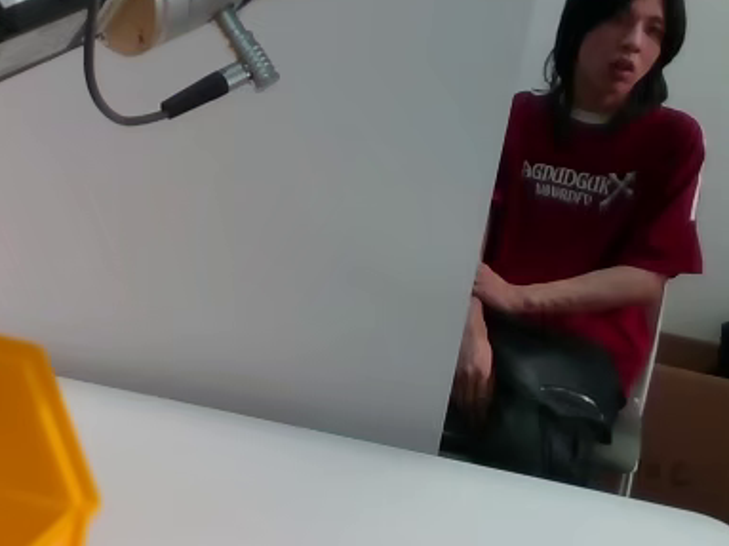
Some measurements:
Which one's nearer, point (x=39, y=276) or the red shirt @ (x=594, y=257)? Tell me briefly. Answer: Looking at point (x=39, y=276) and the red shirt @ (x=594, y=257), what sits nearer the lens is point (x=39, y=276).
Which one's nearer, point (x=655, y=373) or point (x=42, y=164)? Tell me briefly. Answer: Looking at point (x=655, y=373) and point (x=42, y=164), what sits nearer the lens is point (x=42, y=164).
Which one's nearer, point (x=726, y=164) or point (x=459, y=501)? Tell me briefly. Answer: Looking at point (x=726, y=164) and point (x=459, y=501), what sits nearer the lens is point (x=459, y=501).
Can you tell how far point (x=423, y=97) is from the camera (centimetres)? Round it. Tell me briefly. Answer: The camera is separated from point (x=423, y=97) by 76 cm.
For this image, determine the depth of point (x=480, y=234). Report lengths in centimetres. Round it. Tell me briefly. Answer: Point (x=480, y=234) sits 78 cm from the camera.
Let me check the distance from point (x=655, y=373) to the red shirt @ (x=594, y=257). Report lengths in centimetres. Round it. Tell me briefly. Answer: The direct distance between point (x=655, y=373) and the red shirt @ (x=594, y=257) works out to 62 cm.
For the log: distance between point (x=39, y=276) and point (x=480, y=234) (centimetres)? Round it. Tell me briefly. Answer: Between point (x=39, y=276) and point (x=480, y=234), the distance is 30 cm.
